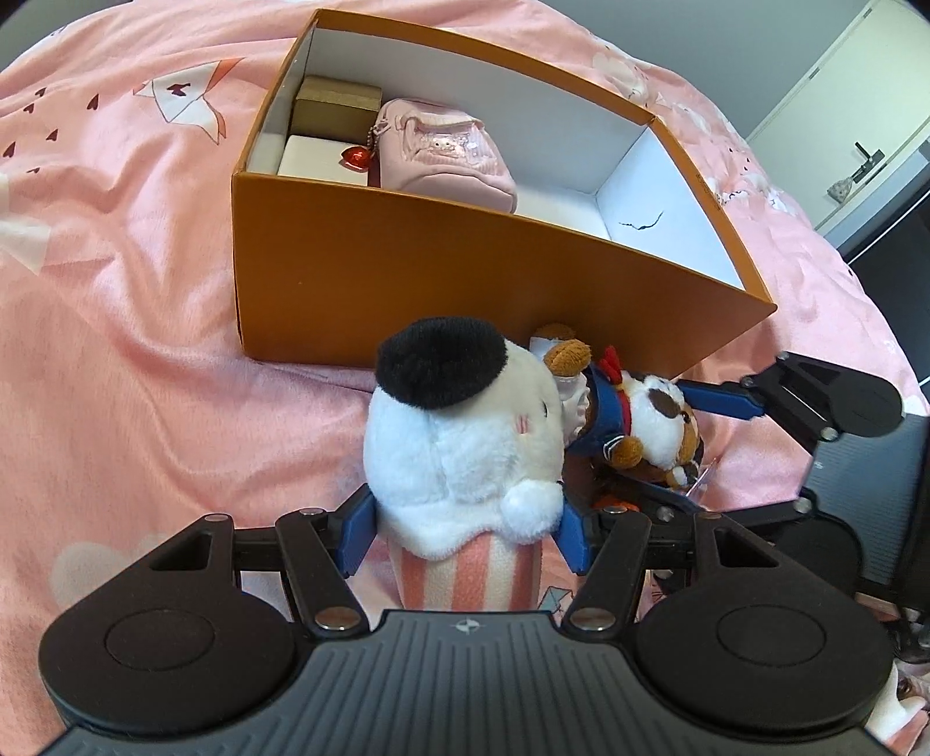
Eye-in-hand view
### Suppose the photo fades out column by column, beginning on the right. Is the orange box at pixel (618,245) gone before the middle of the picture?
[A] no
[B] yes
B

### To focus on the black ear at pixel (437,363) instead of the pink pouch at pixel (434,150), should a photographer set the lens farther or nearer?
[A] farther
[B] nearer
B

